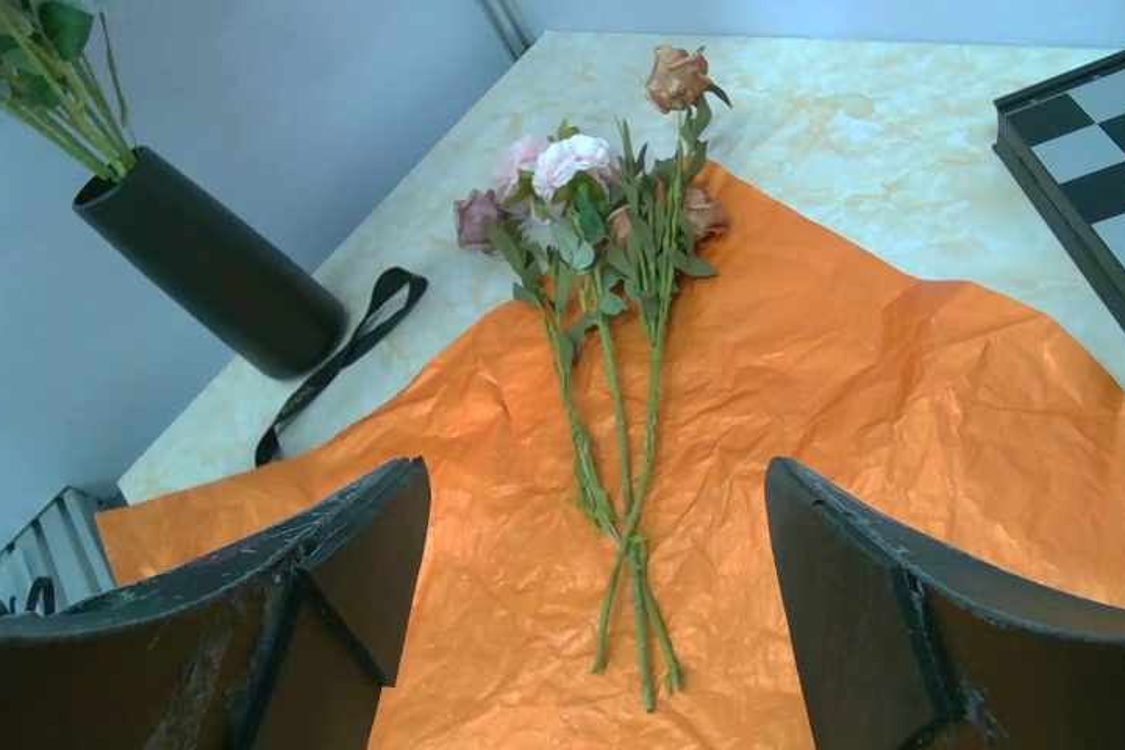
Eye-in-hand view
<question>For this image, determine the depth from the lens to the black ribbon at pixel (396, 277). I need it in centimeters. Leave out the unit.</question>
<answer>63.1</answer>
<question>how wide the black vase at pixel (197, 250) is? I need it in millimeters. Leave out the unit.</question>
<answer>86</answer>
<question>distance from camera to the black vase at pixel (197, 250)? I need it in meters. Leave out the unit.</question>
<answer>0.532</answer>
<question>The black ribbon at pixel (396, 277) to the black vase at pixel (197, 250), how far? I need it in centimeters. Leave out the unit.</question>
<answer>16.2</answer>
